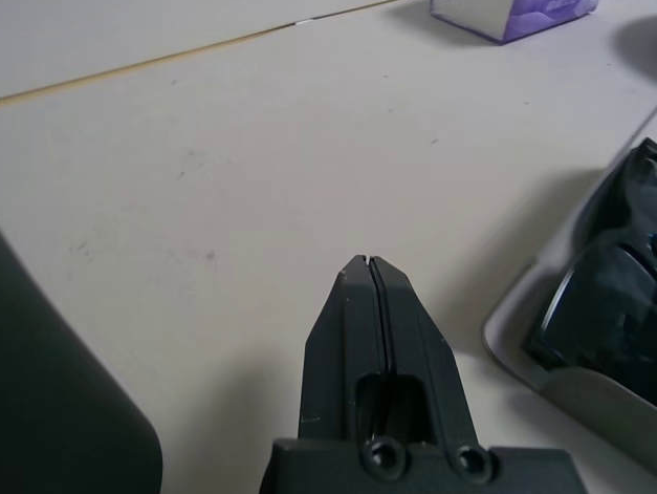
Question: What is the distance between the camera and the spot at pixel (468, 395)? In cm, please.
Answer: 15.0 cm.

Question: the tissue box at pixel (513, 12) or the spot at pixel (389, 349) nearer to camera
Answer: The spot at pixel (389, 349) is closer to the camera.

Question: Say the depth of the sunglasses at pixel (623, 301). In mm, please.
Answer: The sunglasses at pixel (623, 301) sits about 146 mm away.

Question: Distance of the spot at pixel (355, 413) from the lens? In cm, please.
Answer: The depth is 7.3 cm.

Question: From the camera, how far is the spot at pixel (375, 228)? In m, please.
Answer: 0.208 m from the camera.

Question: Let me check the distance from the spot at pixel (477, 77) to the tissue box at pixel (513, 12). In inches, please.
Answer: roughly 2.8 in

